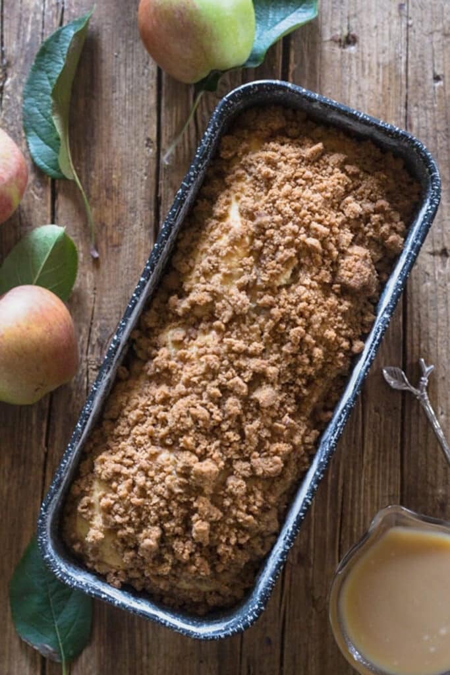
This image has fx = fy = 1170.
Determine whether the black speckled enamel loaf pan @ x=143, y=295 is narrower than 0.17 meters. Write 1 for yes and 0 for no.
1
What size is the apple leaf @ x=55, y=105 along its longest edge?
about 0.129 meters
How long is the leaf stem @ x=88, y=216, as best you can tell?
about 0.054 meters
